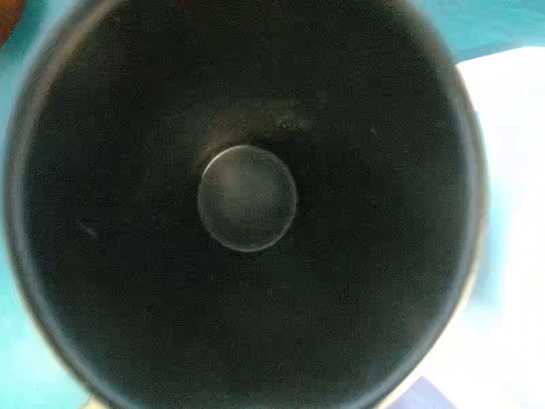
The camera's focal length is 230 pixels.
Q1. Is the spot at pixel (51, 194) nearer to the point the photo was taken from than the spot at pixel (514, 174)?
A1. yes

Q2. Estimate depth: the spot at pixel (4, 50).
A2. Maybe 0.122 metres.

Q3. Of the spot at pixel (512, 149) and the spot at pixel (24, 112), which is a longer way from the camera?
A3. The spot at pixel (512, 149) is deeper.

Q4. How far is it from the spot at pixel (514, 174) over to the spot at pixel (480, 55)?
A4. Best guess: 0.071 metres.

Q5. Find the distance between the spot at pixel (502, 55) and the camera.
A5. Around 0.151 metres.

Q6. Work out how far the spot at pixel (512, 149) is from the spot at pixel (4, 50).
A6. Around 0.299 metres, point to point.

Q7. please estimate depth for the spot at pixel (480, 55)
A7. The camera is 0.151 metres from the spot at pixel (480, 55).

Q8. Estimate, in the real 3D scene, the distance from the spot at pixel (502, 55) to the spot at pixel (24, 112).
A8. About 0.220 metres.

